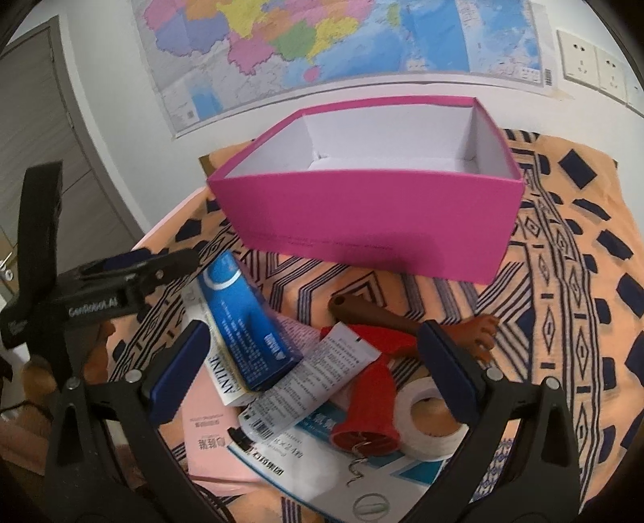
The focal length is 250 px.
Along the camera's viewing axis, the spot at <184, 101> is 0.518 metres out.
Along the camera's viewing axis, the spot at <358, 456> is 0.100 metres out.
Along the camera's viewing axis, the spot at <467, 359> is 0.073 metres out.
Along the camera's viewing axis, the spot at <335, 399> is 0.133 metres out.
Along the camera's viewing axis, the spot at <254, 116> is 0.481 metres out.
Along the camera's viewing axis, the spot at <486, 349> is 0.134 metres out.
